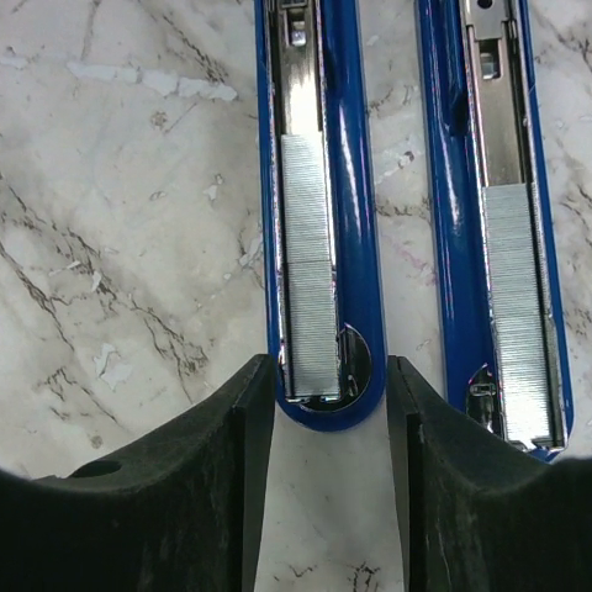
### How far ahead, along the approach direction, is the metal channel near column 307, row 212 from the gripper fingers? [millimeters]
About 30 millimeters

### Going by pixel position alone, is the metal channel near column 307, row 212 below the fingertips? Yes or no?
No

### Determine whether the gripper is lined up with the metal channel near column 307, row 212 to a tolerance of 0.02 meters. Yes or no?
No

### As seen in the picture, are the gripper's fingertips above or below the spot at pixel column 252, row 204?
Below

